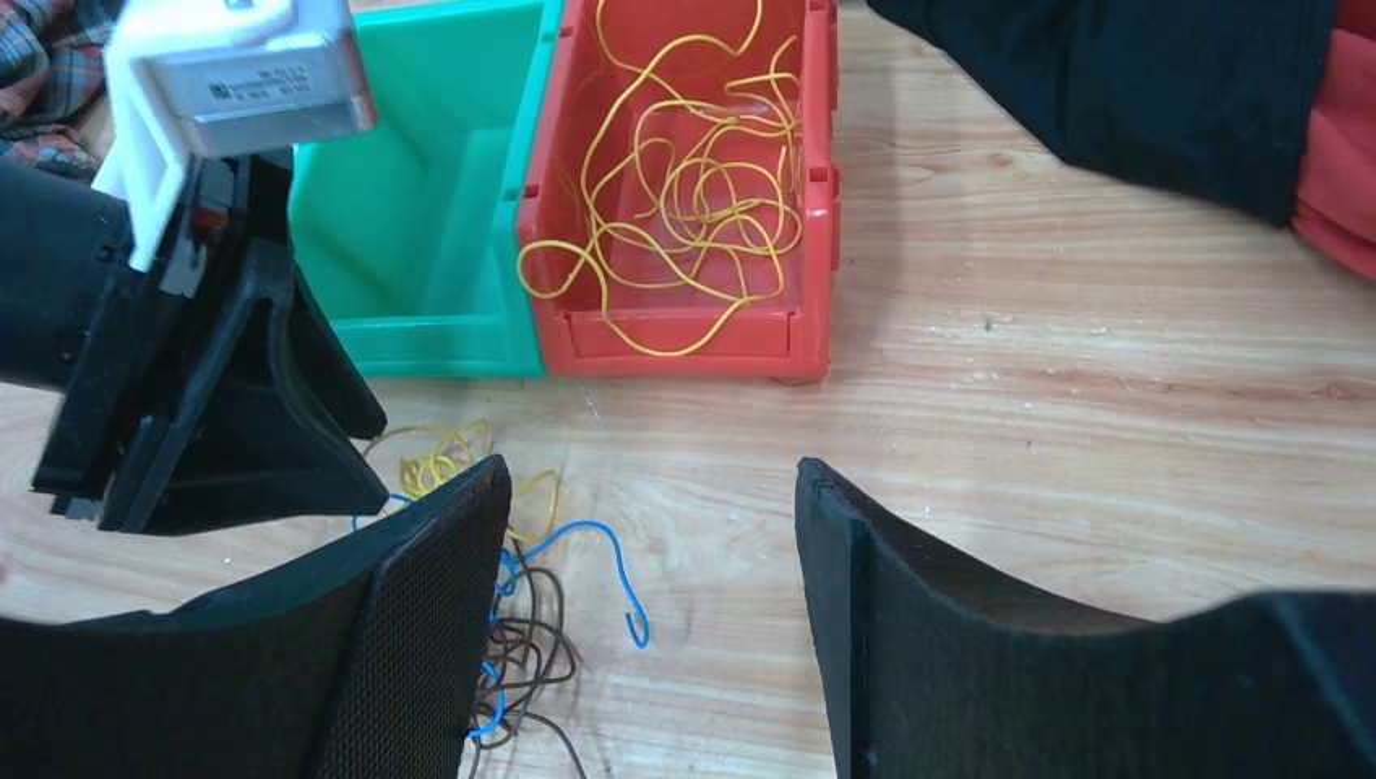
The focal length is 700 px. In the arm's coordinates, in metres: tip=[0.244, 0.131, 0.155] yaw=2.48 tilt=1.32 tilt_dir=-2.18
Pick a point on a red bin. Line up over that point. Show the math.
Red bin: pixel (818, 242)
Spot straight below the gripper: (747, 588)
Gap right in the image ≈ 0.041 m
Gap up in the image ≈ 0.109 m
Image right, in the arm's axes = (cos(yaw), sin(yaw)) = (cos(2.48), sin(2.48)) = (-0.789, 0.614)
Image up, in the arm's axes = (-sin(yaw), cos(yaw)) = (-0.614, -0.789)
Move = gap right * image right + gap up * image up = 0.041 * (-0.789, 0.614) + 0.109 * (-0.614, -0.789) = (-0.099, -0.061) m
Target = tip + move = (0.244, 0.131) + (-0.099, -0.061) = (0.145, 0.070) m
Length of the move = sqrt((-0.099)^2 + (-0.061)^2) = 0.116 m
Lined up to begin with (within 0.02 m)? 0.116 >= 0.02, so no
